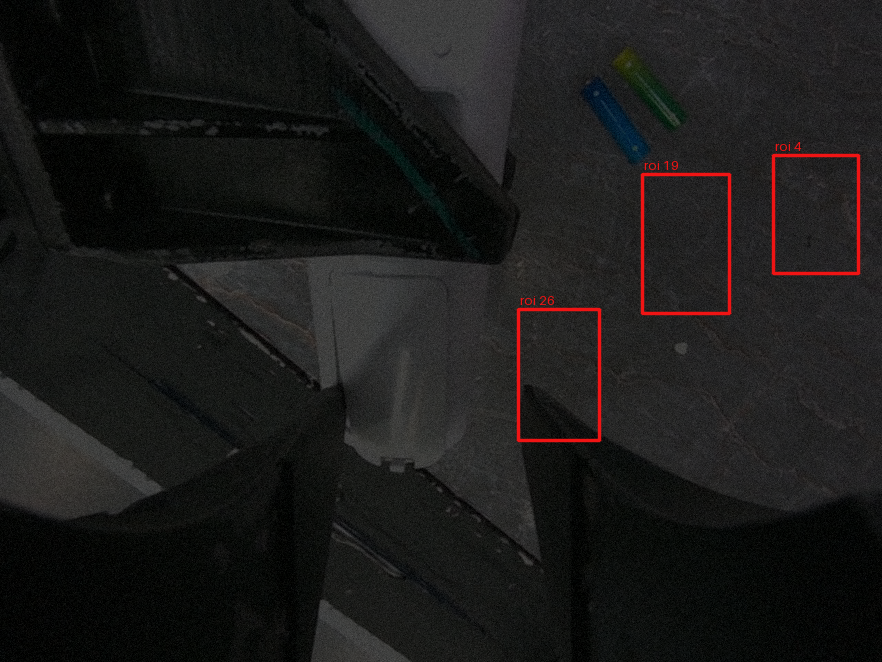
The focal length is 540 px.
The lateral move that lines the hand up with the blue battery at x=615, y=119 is 8.5cm right.
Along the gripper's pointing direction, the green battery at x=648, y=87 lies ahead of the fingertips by 15.5cm.
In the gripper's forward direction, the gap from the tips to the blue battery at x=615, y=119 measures 14.9cm.
